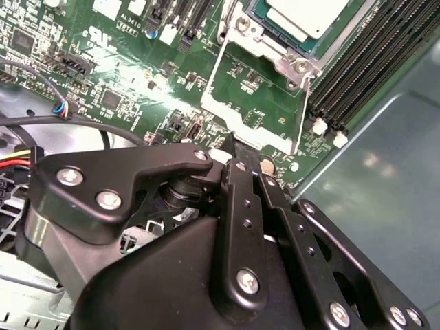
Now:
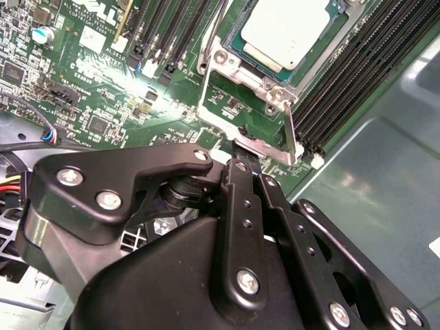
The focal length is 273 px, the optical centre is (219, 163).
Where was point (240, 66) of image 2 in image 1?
[263, 34]
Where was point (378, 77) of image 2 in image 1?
[408, 48]
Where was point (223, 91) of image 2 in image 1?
[243, 63]
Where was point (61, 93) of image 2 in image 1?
[73, 63]
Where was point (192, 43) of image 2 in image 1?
[213, 10]
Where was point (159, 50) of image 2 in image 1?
[178, 16]
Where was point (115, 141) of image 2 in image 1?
[128, 117]
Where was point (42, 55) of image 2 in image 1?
[53, 21]
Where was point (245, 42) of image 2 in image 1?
[270, 7]
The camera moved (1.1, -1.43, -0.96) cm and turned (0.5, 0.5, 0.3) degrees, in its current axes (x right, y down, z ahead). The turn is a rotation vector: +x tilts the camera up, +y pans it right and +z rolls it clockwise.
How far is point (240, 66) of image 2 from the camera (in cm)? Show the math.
Match in image 1: (263, 34)
Lens distortion: small
Without the rotation = (263, 34) rotated by (-0.5, -0.5, -0.3) degrees = (260, 37)
Parallax in y = 37 - 66 = -29 px
Pixels from centre = 37 - 163 = -126 px
Depth = (focal length · move down - pixels from centre · move ahead) / parallax = (273 · (-1.43) - (-126) · (-0.96)) / (-29) = (-390.39 - 120.96) / (-29) = -511.35 / (-29) = 17.6 cm
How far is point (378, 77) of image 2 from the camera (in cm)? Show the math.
Match in image 1: (408, 48)
Lens distortion: small
Without the rotation = (408, 48) rotated by (-0.5, -0.5, -0.3) degrees = (403, 50)
Parallax in y = 50 - 77 = -27 px
Pixels from centre = 50 - 163 = -113 px
Depth = (focal length · move down - pixels from centre · move ahead) / parallax = (273 · (-1.43) - (-113) · (-0.96)) / (-27) = (-390.39 - 108.48) / (-27) = -498.87 / (-27) = 18.5 cm
